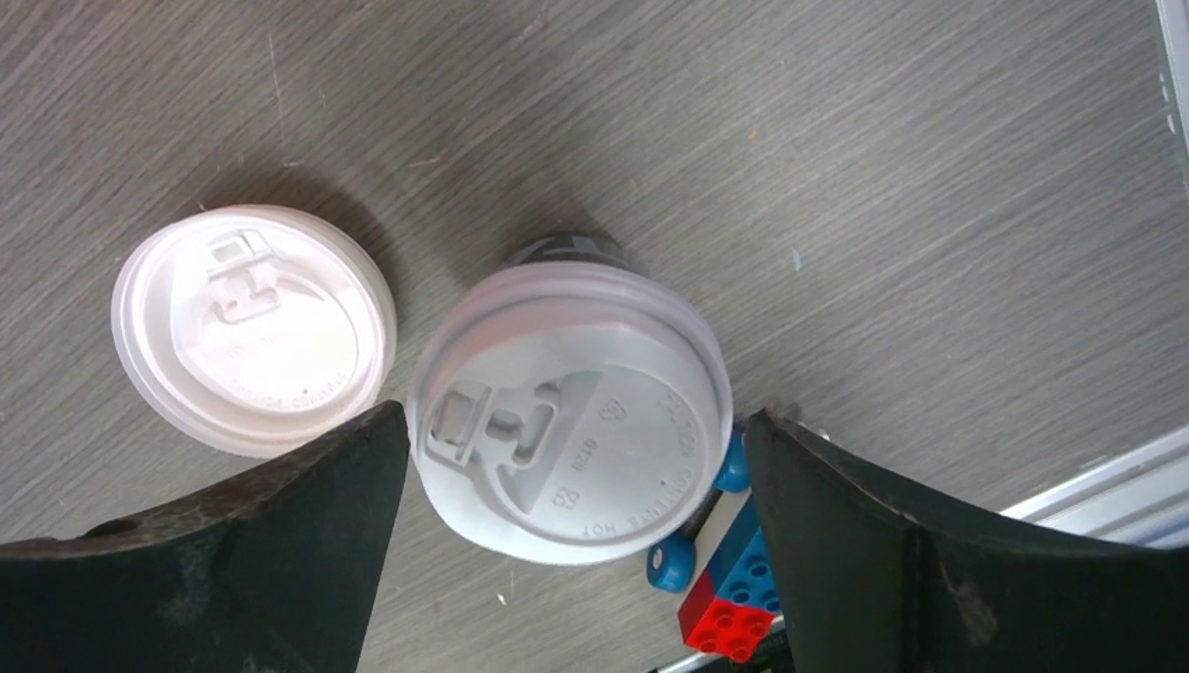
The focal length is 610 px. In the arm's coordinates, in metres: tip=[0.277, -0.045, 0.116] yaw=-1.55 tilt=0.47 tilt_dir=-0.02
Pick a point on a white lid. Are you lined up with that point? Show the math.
White lid: pixel (254, 309)
Where the gripper would land: (574, 414)
Offset right in the picture ≈ -0.110 m
Offset up in the picture ≈ 0.005 m
Picture right, in the arm's axes = (cos(yaw), sin(yaw)) = (cos(-1.55), sin(-1.55)) = (0.021, -1.000)
Picture up, in the arm's axes = (-sin(yaw), cos(yaw)) = (1.000, 0.021)
Move = offset right × picture right + offset up × picture up = -0.110 × (0.021, -1.000) + 0.005 × (1.000, 0.021) = (0.003, 0.110) m
Target = tip + move = (0.277, -0.045) + (0.003, 0.110) = (0.280, 0.065) m
Distance to move = √(0.003² + 0.110²) = 0.110 m
Lined up (within 0.02 m)? 0.110 ≥ 0.02, so no
